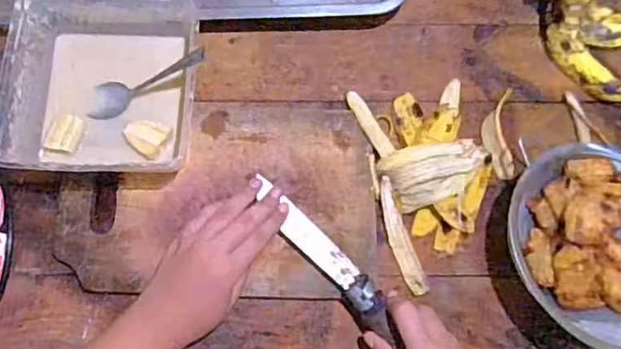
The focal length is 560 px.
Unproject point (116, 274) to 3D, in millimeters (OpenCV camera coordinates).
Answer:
(-180, 91, 510)

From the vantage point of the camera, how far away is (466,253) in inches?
21.94

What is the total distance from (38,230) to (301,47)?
0.315m

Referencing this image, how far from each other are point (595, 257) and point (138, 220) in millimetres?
405

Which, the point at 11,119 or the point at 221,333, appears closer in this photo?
the point at 11,119

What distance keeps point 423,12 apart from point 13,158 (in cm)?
42.7

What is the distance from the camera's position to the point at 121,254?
0.513m

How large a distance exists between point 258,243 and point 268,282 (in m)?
0.049

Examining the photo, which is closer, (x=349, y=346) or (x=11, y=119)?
(x=11, y=119)

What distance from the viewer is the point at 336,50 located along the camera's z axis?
0.576 meters

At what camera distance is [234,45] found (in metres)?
0.567

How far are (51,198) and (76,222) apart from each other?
36 millimetres

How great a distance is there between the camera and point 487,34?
0.587 meters

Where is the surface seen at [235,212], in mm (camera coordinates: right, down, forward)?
(-67, 32, 486)

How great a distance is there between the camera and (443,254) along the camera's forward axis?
55.3 cm

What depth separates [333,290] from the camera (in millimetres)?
531

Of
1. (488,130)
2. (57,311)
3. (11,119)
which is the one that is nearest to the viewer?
(11,119)

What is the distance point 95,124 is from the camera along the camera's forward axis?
52.5 centimetres

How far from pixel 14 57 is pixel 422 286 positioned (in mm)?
429

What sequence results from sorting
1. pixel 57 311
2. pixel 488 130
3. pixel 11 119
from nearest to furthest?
pixel 11 119 → pixel 57 311 → pixel 488 130

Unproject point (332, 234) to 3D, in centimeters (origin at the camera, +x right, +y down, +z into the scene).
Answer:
(1.8, 5.5, 54.1)

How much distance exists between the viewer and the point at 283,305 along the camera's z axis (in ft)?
1.770
